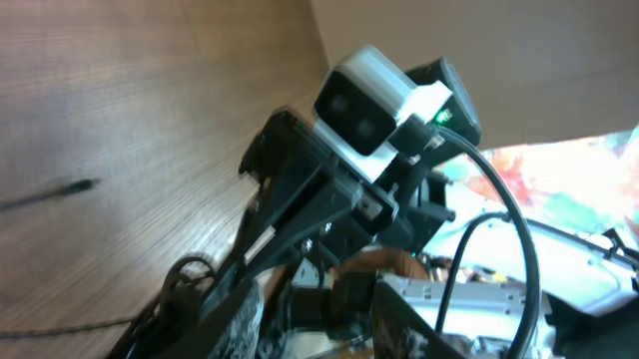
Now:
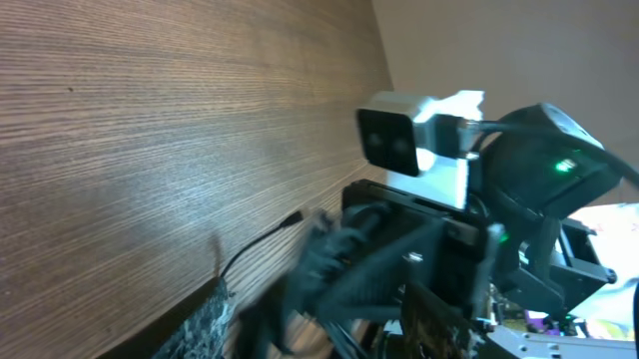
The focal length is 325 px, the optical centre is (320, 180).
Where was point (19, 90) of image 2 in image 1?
out of view
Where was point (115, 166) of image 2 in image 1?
out of view
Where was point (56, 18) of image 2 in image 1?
out of view
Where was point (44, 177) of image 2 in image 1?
out of view
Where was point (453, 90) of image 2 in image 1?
[379, 27]
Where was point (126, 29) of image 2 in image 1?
out of view
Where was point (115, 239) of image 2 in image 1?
out of view
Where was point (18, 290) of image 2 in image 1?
out of view
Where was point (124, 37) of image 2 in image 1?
out of view
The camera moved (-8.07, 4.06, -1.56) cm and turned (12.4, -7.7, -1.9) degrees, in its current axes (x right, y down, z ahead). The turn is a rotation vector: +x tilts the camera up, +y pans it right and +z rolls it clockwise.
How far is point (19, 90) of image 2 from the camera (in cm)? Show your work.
Same point in image 1: out of view, so can't triangulate
Depth ≈ 17.7 cm
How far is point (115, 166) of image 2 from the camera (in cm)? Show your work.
Same point in image 1: out of view, so can't triangulate
Depth ≈ 21.4 cm
